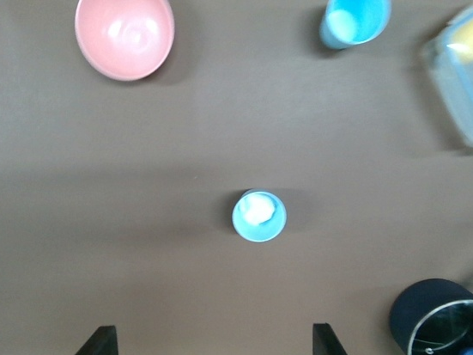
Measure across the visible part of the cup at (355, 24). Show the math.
Physical span ≈ 8.9 cm
Opposite edges: (321, 24), (386, 24)
Apparent span = 386 − 321 = 65 px
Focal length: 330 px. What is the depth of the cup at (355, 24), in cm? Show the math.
Depth = focal length × physical span ÷ apparent span = 330 × 8.9 ÷ 65 = 45.2 cm
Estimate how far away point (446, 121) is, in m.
0.54
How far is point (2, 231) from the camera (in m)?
0.58
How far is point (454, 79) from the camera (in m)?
0.46
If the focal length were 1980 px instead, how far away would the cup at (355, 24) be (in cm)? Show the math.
Depth = focal length × physical span ÷ apparent span = 1980 × 8.9 ÷ 65 = 271.1 cm
